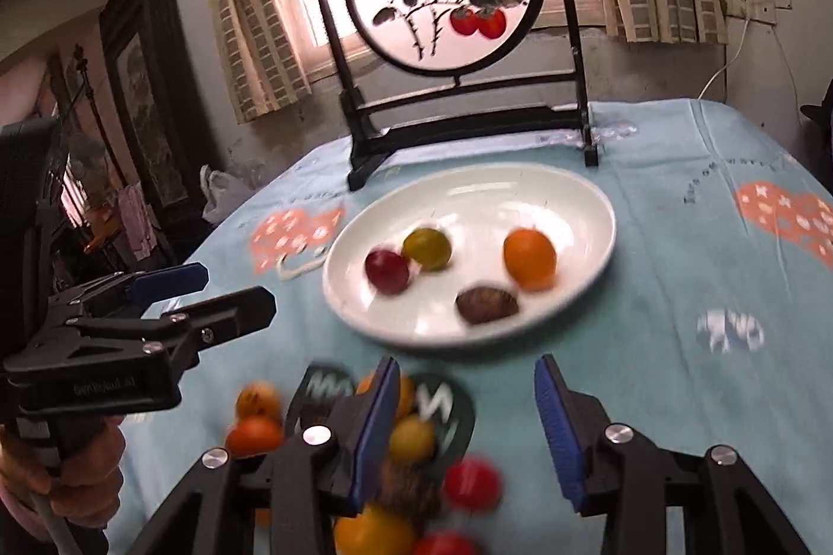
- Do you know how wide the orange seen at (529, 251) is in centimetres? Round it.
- Approximately 4 cm
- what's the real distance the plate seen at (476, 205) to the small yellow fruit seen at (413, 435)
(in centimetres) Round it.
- Approximately 26 cm
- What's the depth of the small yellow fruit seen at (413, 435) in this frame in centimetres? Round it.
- Approximately 18 cm
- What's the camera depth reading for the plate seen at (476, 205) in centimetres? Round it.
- Approximately 39 cm
